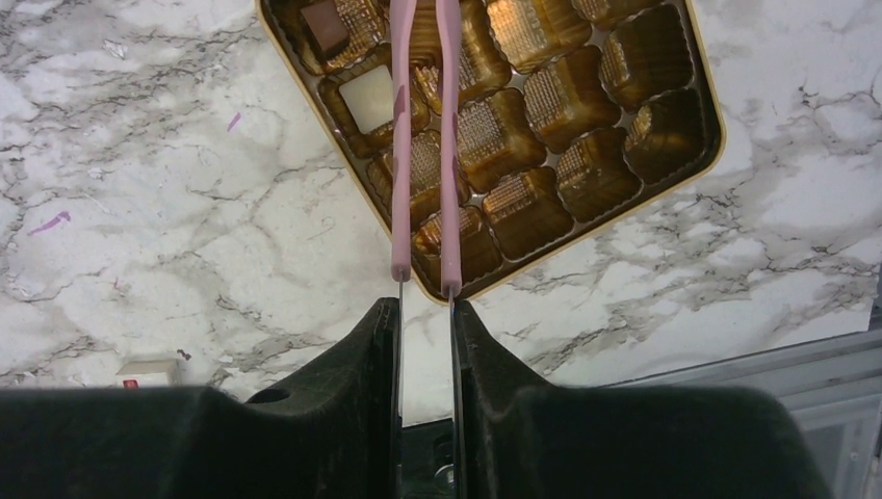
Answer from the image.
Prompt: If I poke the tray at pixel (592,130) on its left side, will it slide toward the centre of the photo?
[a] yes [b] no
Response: [b] no

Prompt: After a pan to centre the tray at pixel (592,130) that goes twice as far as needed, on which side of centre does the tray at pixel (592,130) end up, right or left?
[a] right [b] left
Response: [b] left

